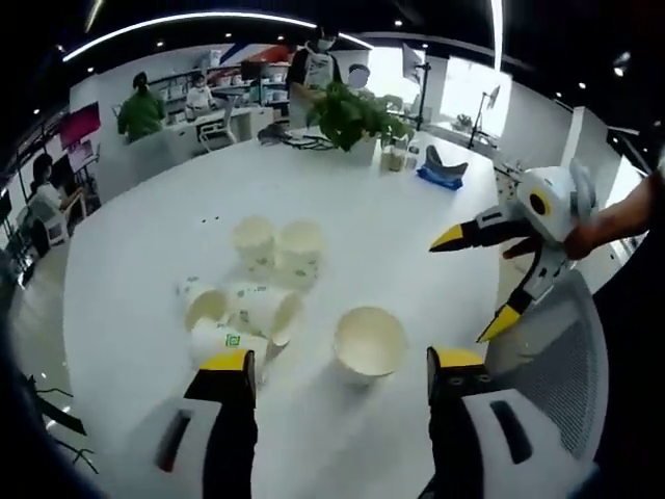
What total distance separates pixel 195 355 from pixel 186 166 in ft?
2.77

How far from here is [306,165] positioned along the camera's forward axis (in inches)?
28.06

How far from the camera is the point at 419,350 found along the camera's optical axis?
0.880ft

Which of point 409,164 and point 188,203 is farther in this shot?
point 409,164

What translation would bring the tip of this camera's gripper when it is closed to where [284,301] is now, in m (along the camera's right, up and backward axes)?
(-0.060, -0.011, -0.121)

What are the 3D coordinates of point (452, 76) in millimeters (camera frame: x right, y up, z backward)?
(2485, 3758, -3197)

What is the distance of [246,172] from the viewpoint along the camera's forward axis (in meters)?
0.66

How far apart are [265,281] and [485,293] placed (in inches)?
15.91

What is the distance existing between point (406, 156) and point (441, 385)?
849mm

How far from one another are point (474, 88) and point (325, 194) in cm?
503.3

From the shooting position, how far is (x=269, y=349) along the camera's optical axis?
0.22 meters

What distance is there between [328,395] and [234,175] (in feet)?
2.22

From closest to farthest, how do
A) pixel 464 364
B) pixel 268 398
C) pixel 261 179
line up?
1. pixel 464 364
2. pixel 268 398
3. pixel 261 179

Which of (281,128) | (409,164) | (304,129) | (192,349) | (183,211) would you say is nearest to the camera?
(192,349)

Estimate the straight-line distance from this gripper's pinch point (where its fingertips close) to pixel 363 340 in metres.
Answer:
0.09

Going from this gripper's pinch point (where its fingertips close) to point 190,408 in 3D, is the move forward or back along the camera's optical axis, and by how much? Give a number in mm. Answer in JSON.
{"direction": "back", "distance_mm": 75}

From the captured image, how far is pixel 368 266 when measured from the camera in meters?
0.38

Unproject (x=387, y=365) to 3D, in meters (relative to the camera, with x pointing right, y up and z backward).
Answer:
(0.043, -0.104, -0.173)

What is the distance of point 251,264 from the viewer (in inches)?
12.25

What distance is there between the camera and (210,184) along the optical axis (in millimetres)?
582

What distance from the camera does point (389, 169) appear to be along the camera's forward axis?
0.75 meters

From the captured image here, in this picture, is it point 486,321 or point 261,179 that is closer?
point 486,321

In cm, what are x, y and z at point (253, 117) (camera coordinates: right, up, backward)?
(-115.4, 176.4, -242.9)

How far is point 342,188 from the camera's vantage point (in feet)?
1.96

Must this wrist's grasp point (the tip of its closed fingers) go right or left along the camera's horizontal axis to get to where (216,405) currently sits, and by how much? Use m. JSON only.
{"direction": "left", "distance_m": 0.042}

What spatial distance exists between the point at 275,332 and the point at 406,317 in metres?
0.19

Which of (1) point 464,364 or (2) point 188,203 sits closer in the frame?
(1) point 464,364
